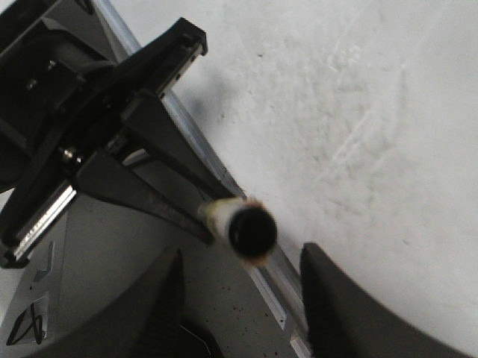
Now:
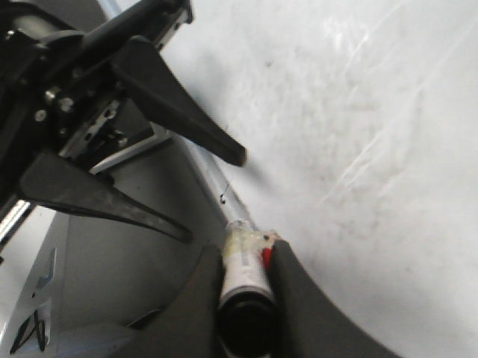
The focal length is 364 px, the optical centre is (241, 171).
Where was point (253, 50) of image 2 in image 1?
[245, 41]
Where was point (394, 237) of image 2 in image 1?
[387, 208]
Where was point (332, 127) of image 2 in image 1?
[324, 109]
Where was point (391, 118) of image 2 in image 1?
[379, 97]
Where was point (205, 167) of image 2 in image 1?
[203, 155]
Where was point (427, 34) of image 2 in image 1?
[409, 15]
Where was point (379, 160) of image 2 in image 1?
[370, 137]
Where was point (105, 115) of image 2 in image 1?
moved
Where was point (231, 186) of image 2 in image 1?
[228, 173]
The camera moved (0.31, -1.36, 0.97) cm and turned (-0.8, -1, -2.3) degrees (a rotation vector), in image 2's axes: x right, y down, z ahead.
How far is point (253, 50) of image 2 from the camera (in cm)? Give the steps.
Match in image 1: (245, 41)
Lens distortion: small
Corrected for the turn = (245, 41) rotated by (0.8, 1, 2.3) degrees = (257, 36)
Shift in y = 36 − 50 = -14 px
Pixels from centre = 36 − 171 = -135 px
Depth = (focal length × move down − pixels from centre × move ahead) ÷ shift = (364 × (-1.36) − (-135) × 0.97) ÷ (-14) = (-495.04 − (-130.95)) ÷ (-14) = -364.09 ÷ (-14) = 26.0 cm
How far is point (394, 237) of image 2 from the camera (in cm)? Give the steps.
Match in image 1: (387, 208)
Lens distortion: small
Corrected for the turn = (387, 208) rotated by (0.8, 1, 2.3) degrees = (393, 209)
Shift in y = 209 − 237 = -28 px
Pixels from centre = 209 − 171 = 38 px
Depth = (focal length × move down − pixels from centre × move ahead) ÷ shift = (364 × (-1.36) − 38 × 0.97) ÷ (-28) = (-495.04 − 36.86) ÷ (-28) = -531.9 ÷ (-28) = 19.0 cm
